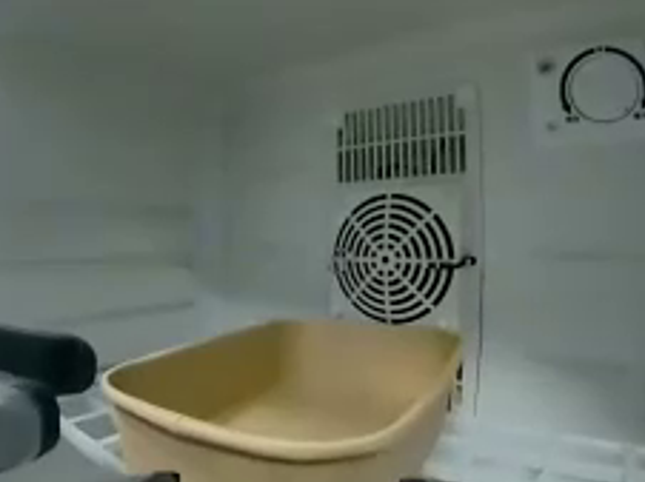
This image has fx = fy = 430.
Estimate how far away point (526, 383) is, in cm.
22.2
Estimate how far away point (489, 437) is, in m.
0.230
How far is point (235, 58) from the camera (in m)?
0.272
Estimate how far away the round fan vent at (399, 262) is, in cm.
27.6
